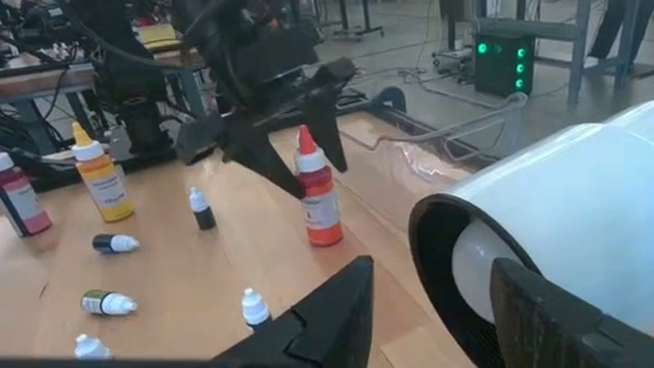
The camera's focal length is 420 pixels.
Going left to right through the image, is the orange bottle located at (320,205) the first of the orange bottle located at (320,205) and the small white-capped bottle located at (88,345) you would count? no
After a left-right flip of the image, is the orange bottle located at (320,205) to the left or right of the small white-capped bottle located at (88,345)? left
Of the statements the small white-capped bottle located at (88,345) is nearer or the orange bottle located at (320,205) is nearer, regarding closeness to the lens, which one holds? the small white-capped bottle is nearer
